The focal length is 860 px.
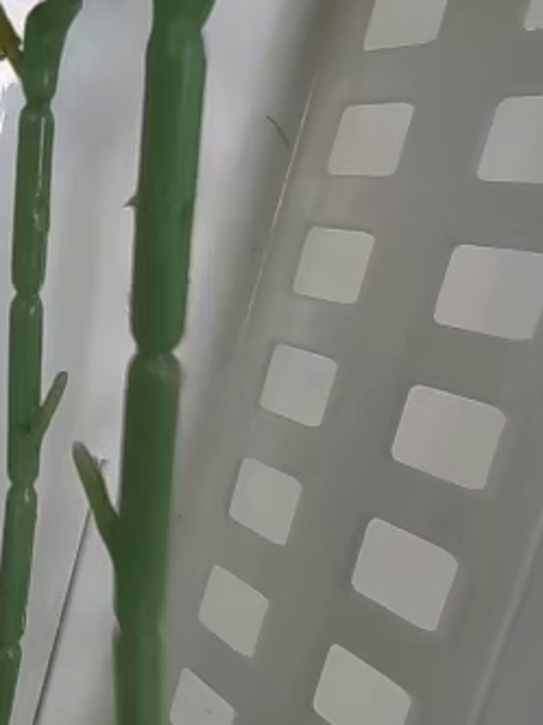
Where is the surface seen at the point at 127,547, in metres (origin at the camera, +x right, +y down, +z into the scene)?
(-0.032, 0.040, 0.184)

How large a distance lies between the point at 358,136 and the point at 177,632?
0.112 m

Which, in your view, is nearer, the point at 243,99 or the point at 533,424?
the point at 533,424

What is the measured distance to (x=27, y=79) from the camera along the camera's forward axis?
0.155 metres

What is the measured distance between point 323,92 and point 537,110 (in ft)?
0.174

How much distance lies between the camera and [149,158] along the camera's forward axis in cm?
17.3

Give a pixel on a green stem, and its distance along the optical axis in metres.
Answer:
(151, 590), 0.189 metres

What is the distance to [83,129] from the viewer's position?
0.165 m

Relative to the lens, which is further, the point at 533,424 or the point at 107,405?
the point at 107,405

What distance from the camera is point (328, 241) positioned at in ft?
0.582

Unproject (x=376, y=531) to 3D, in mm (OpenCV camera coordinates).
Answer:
(19, 31, 154)

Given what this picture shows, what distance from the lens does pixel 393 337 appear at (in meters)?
0.160

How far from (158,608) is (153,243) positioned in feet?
0.267

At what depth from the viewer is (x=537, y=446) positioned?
0.443ft

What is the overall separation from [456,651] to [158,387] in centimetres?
8.1

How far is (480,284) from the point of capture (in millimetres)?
148

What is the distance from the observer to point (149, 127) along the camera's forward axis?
171mm
